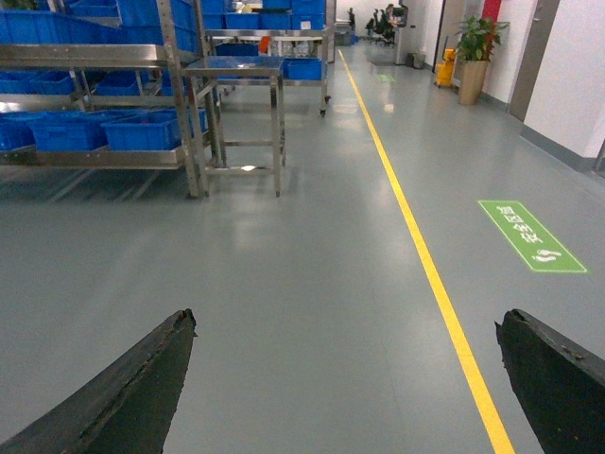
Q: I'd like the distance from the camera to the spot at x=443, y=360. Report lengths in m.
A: 1.331 m.
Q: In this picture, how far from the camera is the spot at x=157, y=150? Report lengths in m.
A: 2.150 m.
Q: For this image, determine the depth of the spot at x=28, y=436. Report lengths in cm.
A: 6.0 cm.
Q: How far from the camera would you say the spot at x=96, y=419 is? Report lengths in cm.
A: 6.3 cm.
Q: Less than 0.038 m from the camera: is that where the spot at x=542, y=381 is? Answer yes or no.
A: No.
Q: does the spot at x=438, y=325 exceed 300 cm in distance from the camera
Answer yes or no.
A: No.
